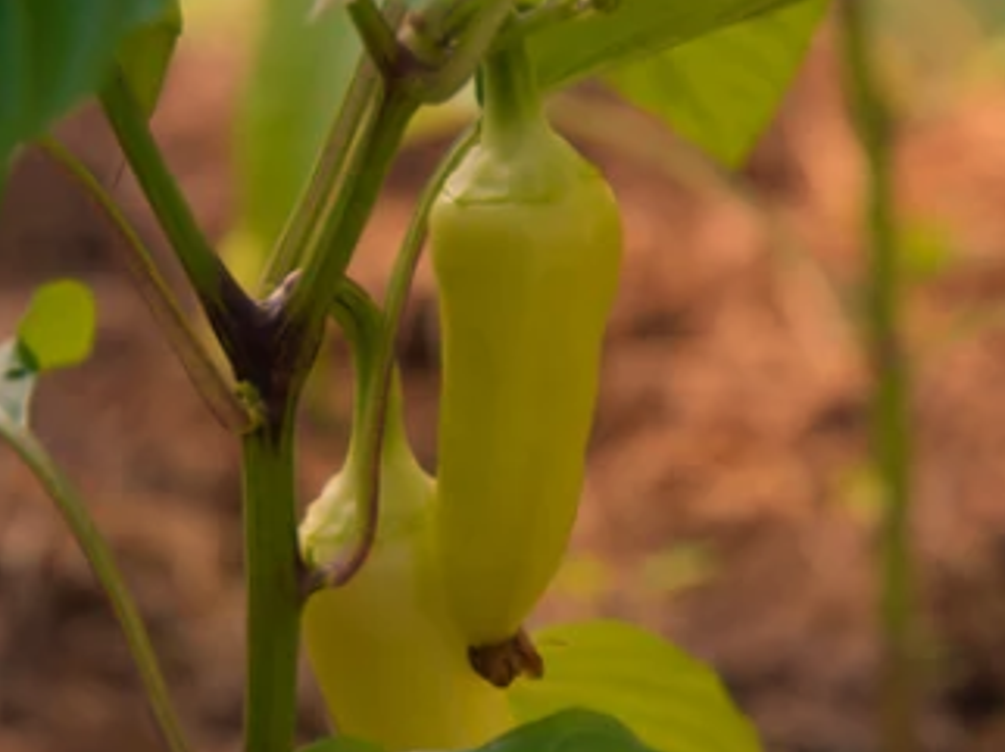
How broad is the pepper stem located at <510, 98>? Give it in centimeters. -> 0.9 cm.
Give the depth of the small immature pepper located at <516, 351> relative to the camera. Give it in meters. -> 0.513 m.
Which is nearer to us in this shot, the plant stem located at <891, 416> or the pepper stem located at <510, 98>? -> The pepper stem.
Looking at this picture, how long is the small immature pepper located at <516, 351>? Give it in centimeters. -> 8.8 cm.
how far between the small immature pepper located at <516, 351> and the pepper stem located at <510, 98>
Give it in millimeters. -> 37 mm.
